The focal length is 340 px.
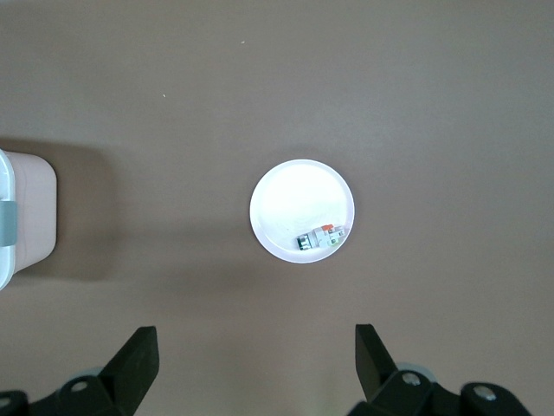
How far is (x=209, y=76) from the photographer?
1.917 ft

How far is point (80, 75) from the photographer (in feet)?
1.934

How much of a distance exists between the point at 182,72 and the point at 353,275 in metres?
0.476

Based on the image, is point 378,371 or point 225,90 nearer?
point 378,371

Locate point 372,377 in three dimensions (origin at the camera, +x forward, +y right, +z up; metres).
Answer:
(0.123, 0.034, -0.062)

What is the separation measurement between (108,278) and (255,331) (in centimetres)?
29.7

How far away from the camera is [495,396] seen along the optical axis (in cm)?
9.2

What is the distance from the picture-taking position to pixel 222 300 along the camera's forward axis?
632 mm

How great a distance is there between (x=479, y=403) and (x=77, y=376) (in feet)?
2.546

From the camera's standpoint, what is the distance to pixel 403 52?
57.1cm

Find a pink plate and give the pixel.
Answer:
[290, 194]

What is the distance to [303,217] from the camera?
60.4 cm

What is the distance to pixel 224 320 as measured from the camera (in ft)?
2.089

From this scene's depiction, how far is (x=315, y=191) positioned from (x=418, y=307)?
29.2 centimetres

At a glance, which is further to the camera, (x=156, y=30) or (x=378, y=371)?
(x=156, y=30)

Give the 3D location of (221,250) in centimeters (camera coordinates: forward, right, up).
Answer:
(62.1, -10.7, -7.5)

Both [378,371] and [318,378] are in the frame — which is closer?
[378,371]

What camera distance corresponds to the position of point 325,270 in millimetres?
619
